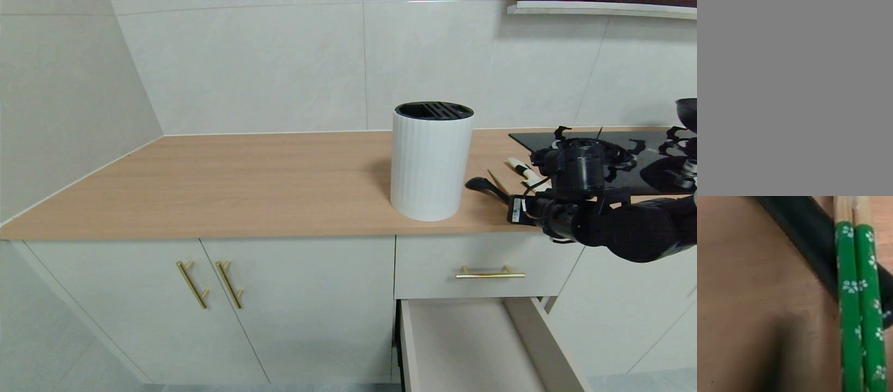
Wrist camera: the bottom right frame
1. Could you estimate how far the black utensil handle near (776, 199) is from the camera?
The camera is 17cm from the black utensil handle near (776, 199).
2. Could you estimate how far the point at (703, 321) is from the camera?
The camera is 17cm from the point at (703, 321).
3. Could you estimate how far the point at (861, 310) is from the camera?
The camera is 13cm from the point at (861, 310).
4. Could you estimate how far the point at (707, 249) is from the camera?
The camera is 18cm from the point at (707, 249).
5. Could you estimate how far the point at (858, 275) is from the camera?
The camera is 14cm from the point at (858, 275).
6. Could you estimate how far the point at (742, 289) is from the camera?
The camera is 17cm from the point at (742, 289).
